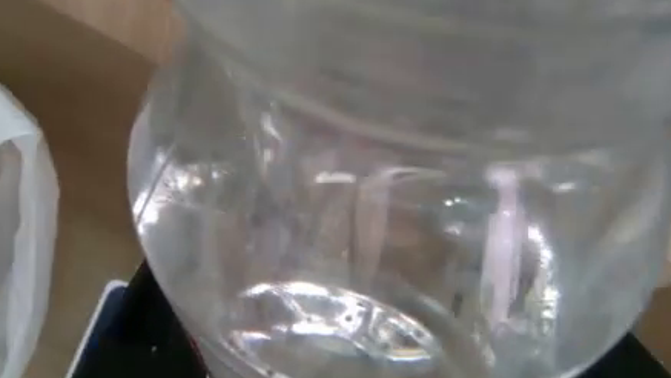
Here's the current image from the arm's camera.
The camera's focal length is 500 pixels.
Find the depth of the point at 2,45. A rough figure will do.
45 centimetres
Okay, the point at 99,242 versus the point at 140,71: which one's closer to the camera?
the point at 99,242
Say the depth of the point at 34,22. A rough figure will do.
47 centimetres
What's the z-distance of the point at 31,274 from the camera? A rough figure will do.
34 centimetres
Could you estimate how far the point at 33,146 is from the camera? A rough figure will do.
36 centimetres
